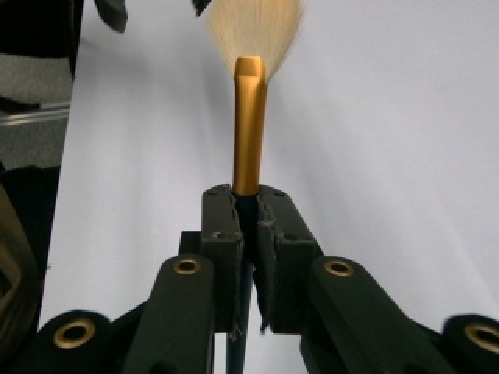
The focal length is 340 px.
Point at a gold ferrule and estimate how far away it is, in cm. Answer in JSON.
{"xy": [248, 72], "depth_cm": 8.3}
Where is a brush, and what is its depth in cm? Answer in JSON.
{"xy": [253, 25], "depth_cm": 8.4}
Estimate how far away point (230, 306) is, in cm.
7.7
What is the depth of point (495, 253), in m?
0.21
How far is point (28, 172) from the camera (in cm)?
44.1
